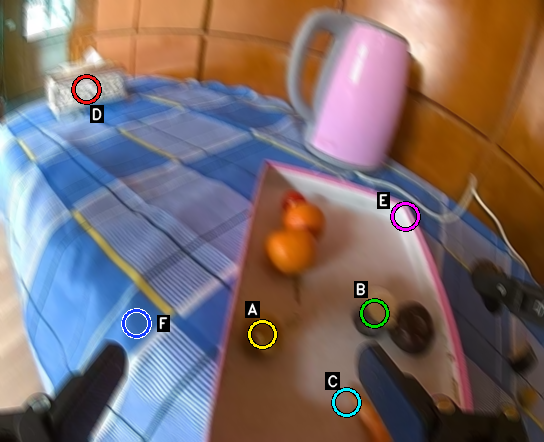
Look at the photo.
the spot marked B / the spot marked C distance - 7 centimetres
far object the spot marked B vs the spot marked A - The spot marked B
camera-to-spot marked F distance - 17 centimetres
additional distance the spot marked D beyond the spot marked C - 28 centimetres
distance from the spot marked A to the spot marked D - 58 centimetres
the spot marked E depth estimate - 32 centimetres
